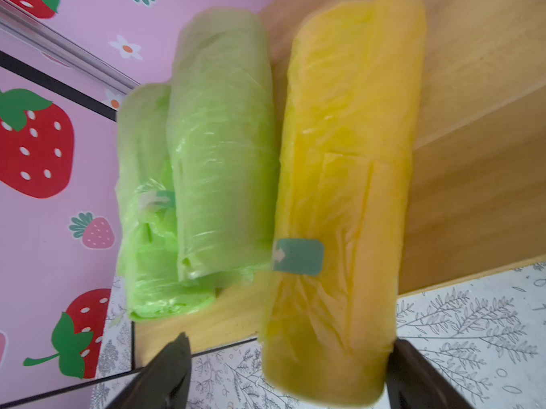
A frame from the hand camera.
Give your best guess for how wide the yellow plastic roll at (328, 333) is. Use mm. 49
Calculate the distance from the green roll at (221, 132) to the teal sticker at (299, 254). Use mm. 69
